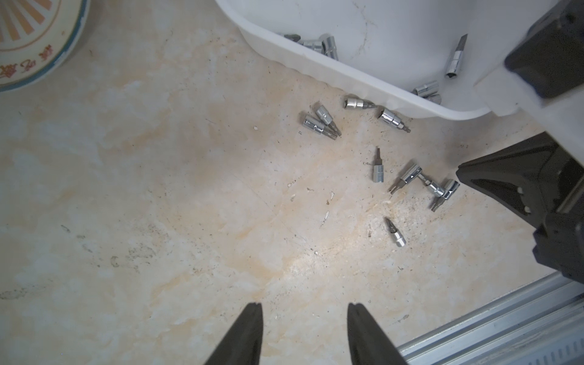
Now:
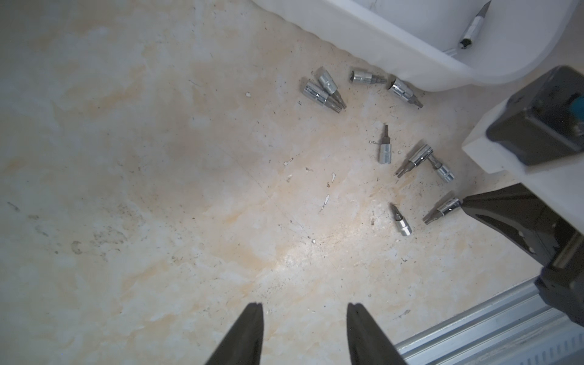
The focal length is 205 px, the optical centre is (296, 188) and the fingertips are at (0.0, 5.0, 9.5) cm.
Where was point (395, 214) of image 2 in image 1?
[390, 227]
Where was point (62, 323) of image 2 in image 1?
[102, 326]
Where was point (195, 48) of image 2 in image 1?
[210, 92]
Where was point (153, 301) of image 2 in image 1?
[177, 307]
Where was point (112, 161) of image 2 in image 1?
[143, 188]
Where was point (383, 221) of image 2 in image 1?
[379, 233]
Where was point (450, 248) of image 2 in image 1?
[444, 257]
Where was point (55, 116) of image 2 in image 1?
[99, 154]
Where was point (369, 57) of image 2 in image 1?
[358, 93]
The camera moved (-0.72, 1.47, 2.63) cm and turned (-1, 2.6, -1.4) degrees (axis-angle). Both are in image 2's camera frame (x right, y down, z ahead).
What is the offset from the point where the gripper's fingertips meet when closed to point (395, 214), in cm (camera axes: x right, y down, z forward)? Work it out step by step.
In image 1: (390, 227)
Lens distortion: small
With the camera's turn undone = (390, 227) rotated by (1, -2.6, 1.4) degrees = (378, 225)
Disparity in x = 378 − 395 = -17 px
Pixels from centre = 378 − 296 = 82 px
Depth = (focal length × move right − pixels from centre × move ahead) ÷ disparity = (205 × (-0.72) − 82 × 2.63) ÷ (-17) = (-147.6 − 215.66) ÷ (-17) = -363.26 ÷ (-17) = 21.4 cm
Right of the camera ≈ 10.4 cm
Down from the camera ≈ 2.5 cm
Offset = (right, down, depth) − fingertips = (10.4, 2.5, 21.4) − (0.0, 5.0, 9.5) = (10.4, -2.5, 11.9) cm
Between the fingers? no
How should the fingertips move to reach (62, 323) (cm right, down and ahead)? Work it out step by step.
In image 1: (102, 326)
Lens distortion: small
With the camera's turn undone = (102, 326) rotated by (1, -2.6, 1.4) degrees = (83, 322)
Disparity in x = 83 − 62 = 21 px
Pixels from centre = 83 − 296 = -213 px
Depth = (focal length × move right − pixels from centre × move ahead) ÷ disparity = (205 × (-0.72) − (-213) × 2.63) ÷ 21 = (-147.6 − (-560.19)) ÷ 21 = 412.59 ÷ 21 = 19.6 cm
Right of the camera ≈ -22.6 cm
Down from the camera ≈ 12.1 cm
Offset = (right, down, depth) − fingertips = (-22.6, 12.1, 19.6) − (0.0, 5.0, 9.5) = (-22.6, 7.1, 10.1) cm
Between the fingers? no
